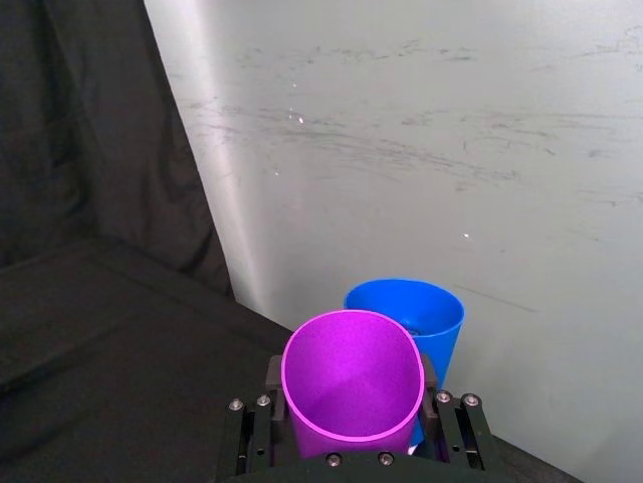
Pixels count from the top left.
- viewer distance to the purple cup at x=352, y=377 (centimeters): 17.2
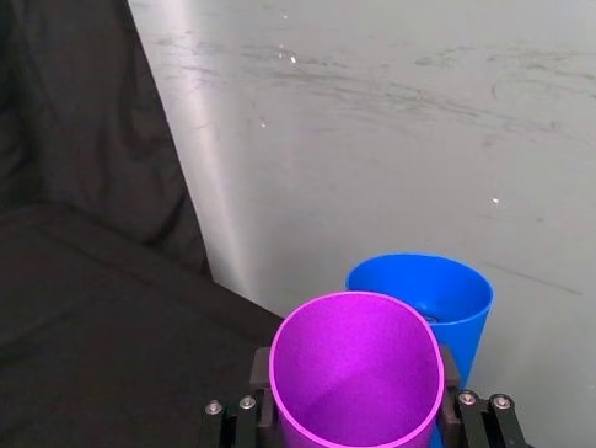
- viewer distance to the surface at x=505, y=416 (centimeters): 13.5
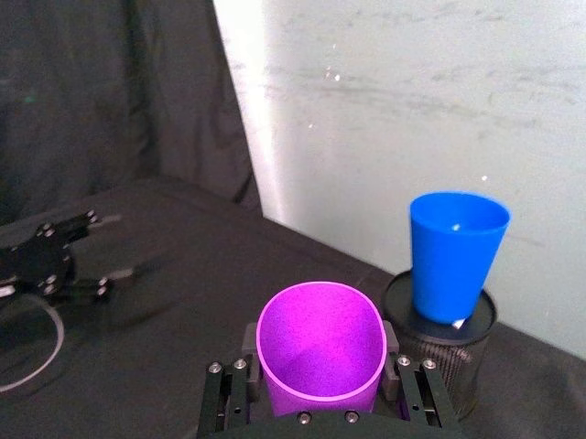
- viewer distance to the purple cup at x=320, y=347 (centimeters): 17.4
